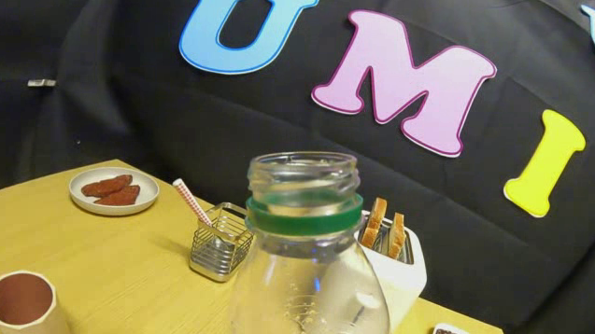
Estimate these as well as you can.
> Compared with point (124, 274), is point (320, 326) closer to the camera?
yes
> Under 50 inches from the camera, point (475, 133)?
yes
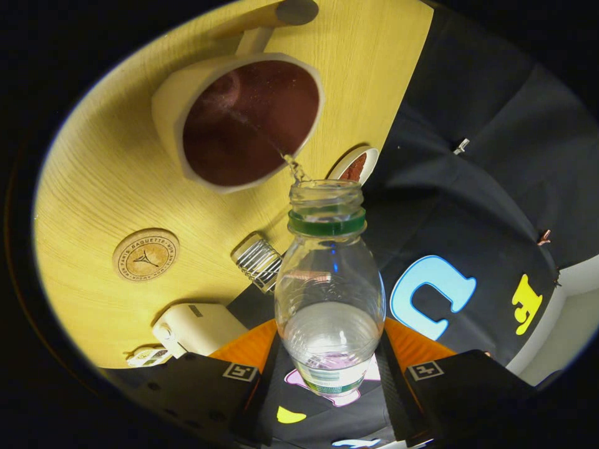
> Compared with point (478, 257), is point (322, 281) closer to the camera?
yes
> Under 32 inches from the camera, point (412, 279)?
yes
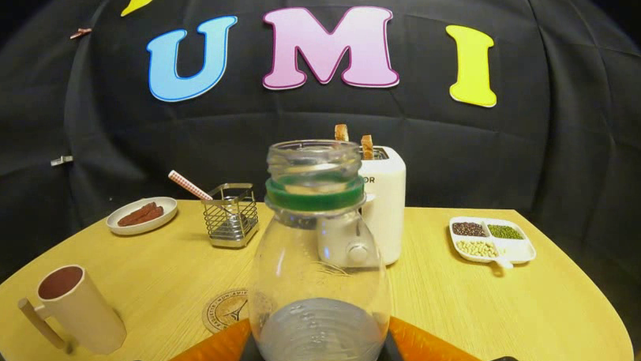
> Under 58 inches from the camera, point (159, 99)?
yes
